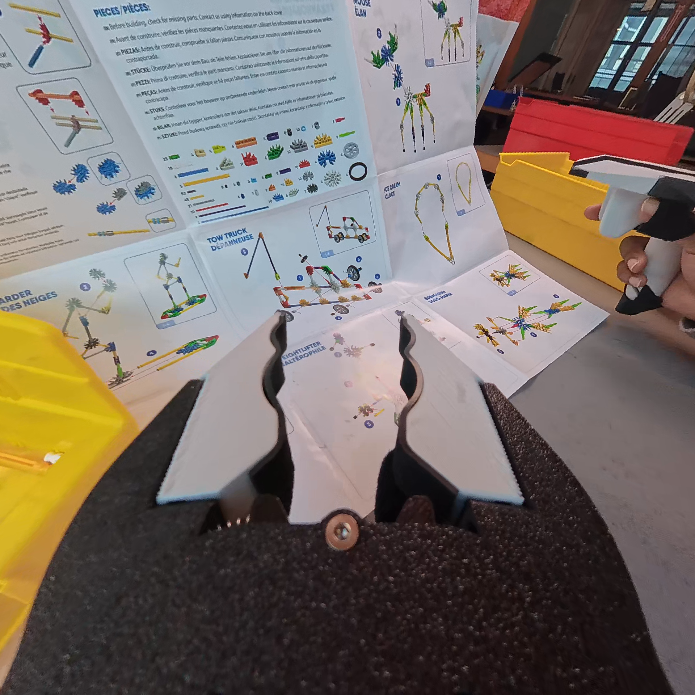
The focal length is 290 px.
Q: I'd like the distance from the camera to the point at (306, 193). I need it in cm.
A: Maybe 27.5 cm.
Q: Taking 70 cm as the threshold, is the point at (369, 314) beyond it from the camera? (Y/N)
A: N
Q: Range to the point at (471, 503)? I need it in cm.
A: That's 6.1 cm.
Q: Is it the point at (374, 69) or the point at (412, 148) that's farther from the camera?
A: The point at (412, 148), I'd say.
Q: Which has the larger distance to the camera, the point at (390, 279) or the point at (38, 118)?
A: The point at (390, 279), by depth.
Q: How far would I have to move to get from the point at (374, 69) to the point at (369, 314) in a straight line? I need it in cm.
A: ~22.5 cm
